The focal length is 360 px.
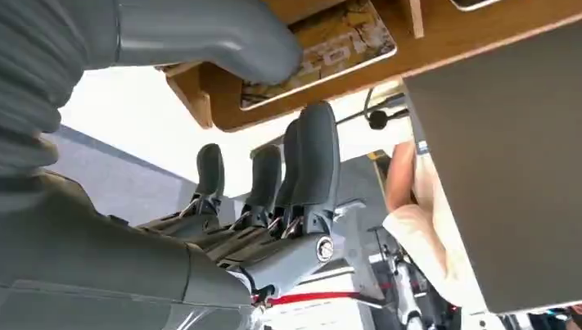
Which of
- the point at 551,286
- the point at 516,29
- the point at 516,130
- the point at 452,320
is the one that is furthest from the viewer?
the point at 452,320

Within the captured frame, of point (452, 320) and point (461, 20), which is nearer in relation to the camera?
point (461, 20)

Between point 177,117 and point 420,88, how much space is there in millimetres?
260

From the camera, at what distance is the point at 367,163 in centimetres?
270.1

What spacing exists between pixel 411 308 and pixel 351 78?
6.230ft

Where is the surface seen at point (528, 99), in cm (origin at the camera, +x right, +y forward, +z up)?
(20.6, 30.0, 5.7)

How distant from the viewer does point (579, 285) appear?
0.708 feet

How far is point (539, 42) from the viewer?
0.326 meters

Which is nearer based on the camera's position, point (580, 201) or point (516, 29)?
point (516, 29)

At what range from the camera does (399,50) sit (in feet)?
0.484

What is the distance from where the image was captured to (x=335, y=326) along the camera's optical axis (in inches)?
231.27

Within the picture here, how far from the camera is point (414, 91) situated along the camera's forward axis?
14.13 inches

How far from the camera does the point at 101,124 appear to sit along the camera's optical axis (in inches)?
14.78

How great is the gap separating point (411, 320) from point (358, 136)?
1.600 meters

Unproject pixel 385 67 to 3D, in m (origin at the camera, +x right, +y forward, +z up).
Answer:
(0.039, 0.147, 0.041)

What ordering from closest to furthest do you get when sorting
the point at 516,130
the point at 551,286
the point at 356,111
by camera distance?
the point at 551,286, the point at 516,130, the point at 356,111

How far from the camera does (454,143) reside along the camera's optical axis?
12.09 inches

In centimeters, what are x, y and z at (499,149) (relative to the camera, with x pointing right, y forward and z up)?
(17.3, 28.7, 1.3)

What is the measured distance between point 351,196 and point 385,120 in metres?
2.988

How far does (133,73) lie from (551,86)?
1.184 feet

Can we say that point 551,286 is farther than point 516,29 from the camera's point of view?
Yes

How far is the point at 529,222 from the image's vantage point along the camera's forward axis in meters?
0.248

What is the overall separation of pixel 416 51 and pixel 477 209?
175 millimetres
